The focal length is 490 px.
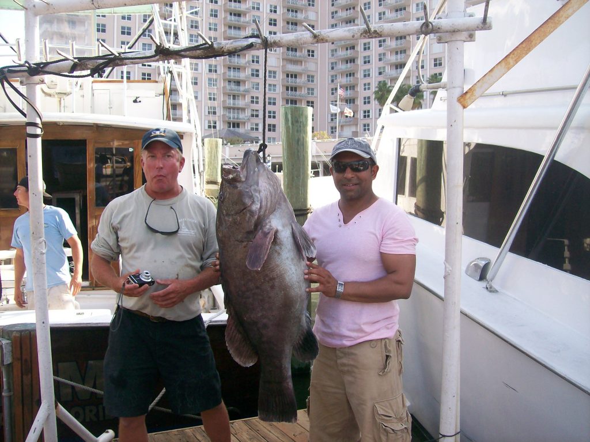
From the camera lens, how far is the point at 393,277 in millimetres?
2383

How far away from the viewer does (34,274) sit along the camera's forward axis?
108 inches

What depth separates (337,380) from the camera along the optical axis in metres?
2.61

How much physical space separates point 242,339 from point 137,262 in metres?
0.77

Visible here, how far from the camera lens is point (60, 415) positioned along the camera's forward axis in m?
3.01

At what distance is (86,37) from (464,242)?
851 cm

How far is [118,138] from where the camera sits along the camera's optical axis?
6.89m

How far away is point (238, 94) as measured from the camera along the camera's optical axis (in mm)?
77125

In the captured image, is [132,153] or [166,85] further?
[166,85]

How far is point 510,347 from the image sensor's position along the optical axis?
246 cm

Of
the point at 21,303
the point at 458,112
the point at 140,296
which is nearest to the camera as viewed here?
the point at 458,112

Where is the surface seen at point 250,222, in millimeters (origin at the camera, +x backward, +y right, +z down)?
(-2363, -213, 6)

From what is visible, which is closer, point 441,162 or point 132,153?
point 441,162

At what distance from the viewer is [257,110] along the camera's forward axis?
75625 mm

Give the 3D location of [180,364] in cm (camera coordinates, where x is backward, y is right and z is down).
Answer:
(-286, -67, 84)

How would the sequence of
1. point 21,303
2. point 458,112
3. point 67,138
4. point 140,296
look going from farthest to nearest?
point 67,138 > point 21,303 > point 140,296 > point 458,112

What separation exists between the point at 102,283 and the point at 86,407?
1812 millimetres

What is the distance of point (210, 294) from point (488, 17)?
5.65 metres

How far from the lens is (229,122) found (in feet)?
249

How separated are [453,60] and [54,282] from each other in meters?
4.77

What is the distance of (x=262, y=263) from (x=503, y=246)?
1.49 m

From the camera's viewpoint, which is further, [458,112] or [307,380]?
[307,380]

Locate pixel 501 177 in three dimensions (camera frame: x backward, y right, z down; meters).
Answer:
(-3.33, 1.40, -0.30)
